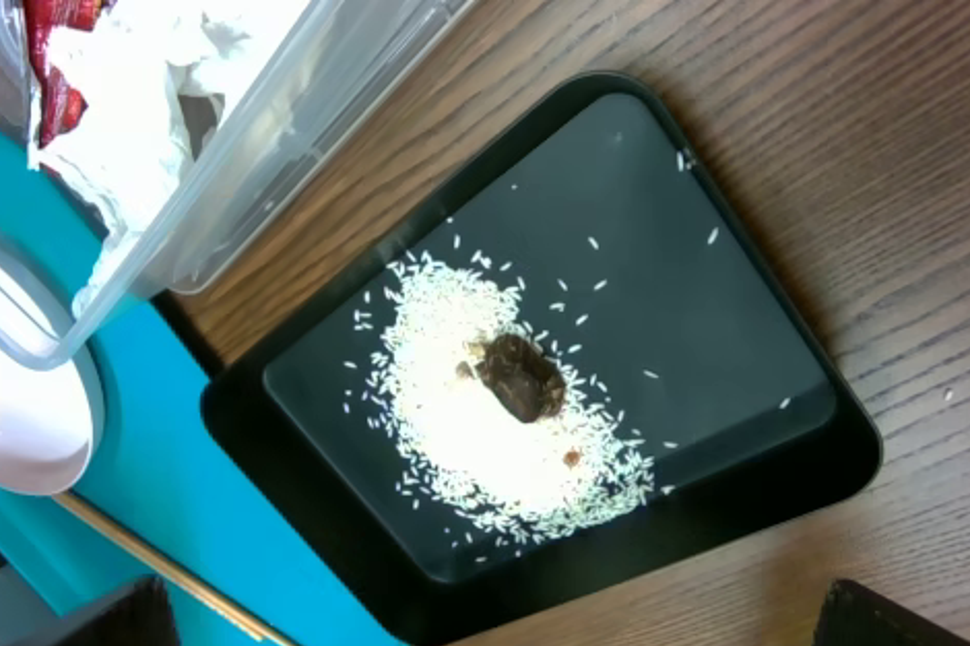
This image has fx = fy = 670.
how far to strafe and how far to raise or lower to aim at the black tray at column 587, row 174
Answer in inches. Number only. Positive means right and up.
1.5, 1.2

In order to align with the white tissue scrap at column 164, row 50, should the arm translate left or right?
left

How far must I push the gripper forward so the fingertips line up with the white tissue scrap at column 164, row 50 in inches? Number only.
8.5

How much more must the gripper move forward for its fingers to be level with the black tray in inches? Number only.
8.1

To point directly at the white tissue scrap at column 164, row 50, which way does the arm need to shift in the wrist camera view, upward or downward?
up

